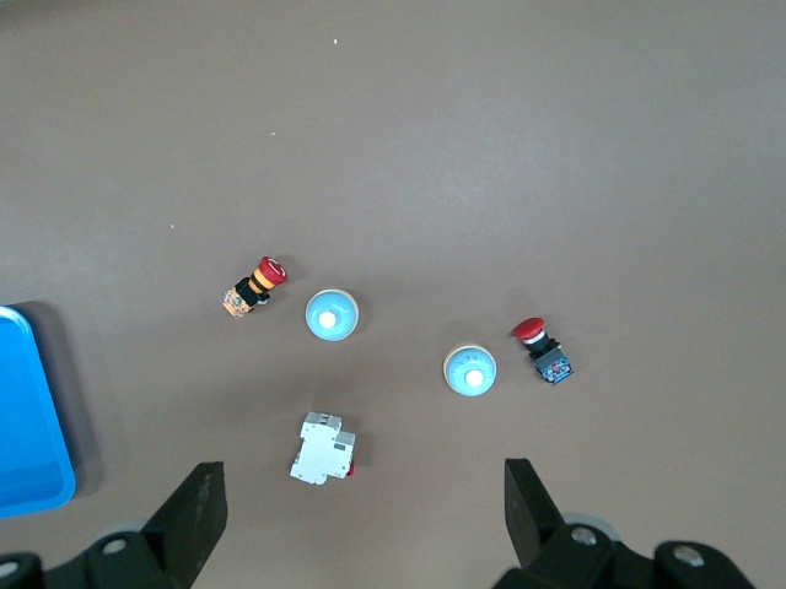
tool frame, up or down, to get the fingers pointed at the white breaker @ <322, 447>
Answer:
You'd move down.
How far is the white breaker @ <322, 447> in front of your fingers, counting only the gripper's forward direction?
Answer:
Approx. 15.7 inches.
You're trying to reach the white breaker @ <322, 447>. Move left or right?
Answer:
The answer is left.
